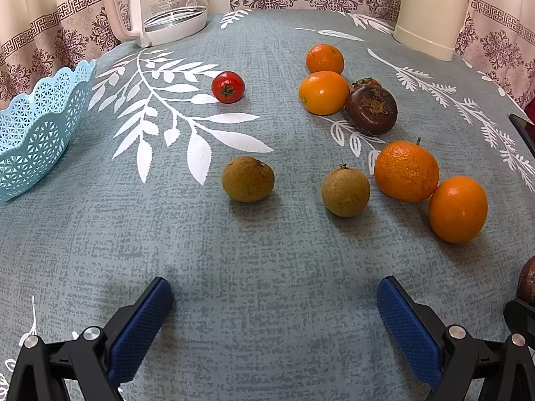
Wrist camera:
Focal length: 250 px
When rendering a z-buffer whose values increase with distance from the camera, which has the smaller value, the small yellow-brown fruit near column 249, row 180 or the cherry tomato near column 228, row 87?
Answer:
the small yellow-brown fruit
If the camera's far clipping plane were pulled steadily inward, which of the cherry tomato near column 228, row 87 or the small yellow-brown fruit near column 249, row 180 would get clipped first?
Answer:
the cherry tomato
